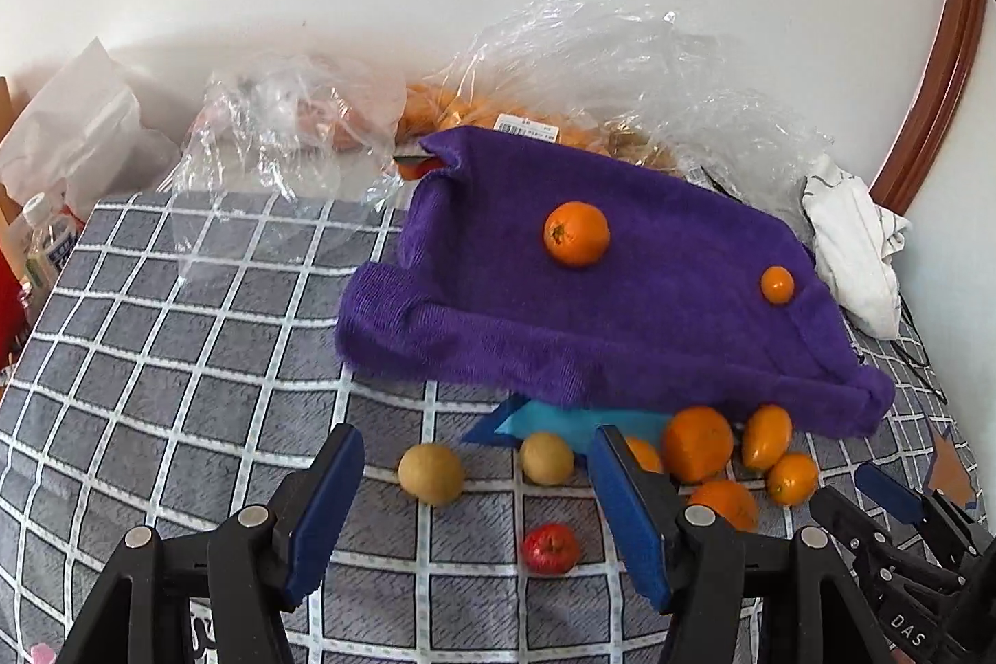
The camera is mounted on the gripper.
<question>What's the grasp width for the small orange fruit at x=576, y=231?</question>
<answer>41 mm wide.</answer>
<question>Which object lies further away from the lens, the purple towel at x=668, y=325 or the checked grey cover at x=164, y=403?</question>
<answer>It would be the purple towel.</answer>
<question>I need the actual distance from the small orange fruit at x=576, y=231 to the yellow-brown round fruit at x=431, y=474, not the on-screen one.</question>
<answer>Just about 164 mm.</answer>
